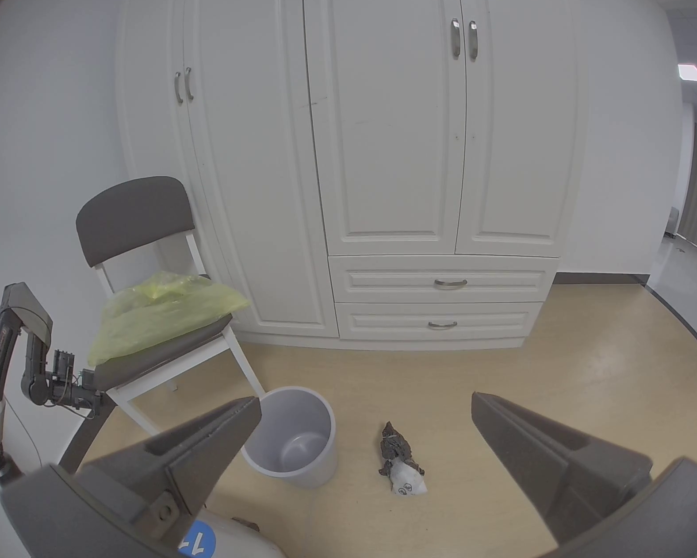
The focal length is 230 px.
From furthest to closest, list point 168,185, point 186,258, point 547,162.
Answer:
point 186,258 → point 168,185 → point 547,162

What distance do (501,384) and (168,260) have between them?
143.7 centimetres

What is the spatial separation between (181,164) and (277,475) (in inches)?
36.12

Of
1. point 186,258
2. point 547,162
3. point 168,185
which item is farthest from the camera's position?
point 186,258

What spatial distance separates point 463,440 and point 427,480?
0.171 meters

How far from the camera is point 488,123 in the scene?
46.2cm

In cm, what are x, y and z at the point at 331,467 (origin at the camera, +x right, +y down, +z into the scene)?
(-5.0, 48.3, 48.5)

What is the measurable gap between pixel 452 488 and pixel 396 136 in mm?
954

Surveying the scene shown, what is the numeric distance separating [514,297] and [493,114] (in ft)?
1.955

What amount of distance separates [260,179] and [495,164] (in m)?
0.666

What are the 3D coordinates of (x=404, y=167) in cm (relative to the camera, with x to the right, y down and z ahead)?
(14.5, -29.7, 56.3)

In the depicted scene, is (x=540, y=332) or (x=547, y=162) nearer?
(x=547, y=162)

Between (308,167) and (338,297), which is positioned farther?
(338,297)

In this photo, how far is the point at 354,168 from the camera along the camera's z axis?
1.921 feet

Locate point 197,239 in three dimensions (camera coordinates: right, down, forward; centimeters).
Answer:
(-56.5, -15.1, 77.0)

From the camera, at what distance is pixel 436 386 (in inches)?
29.62

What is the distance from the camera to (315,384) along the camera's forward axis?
819 mm

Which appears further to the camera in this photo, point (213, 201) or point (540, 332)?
point (540, 332)

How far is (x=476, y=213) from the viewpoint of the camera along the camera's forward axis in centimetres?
59.0

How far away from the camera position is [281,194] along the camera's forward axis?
64.9cm

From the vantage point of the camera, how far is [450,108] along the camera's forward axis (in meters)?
0.464

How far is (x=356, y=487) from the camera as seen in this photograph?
0.492 meters

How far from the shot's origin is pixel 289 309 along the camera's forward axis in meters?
0.877
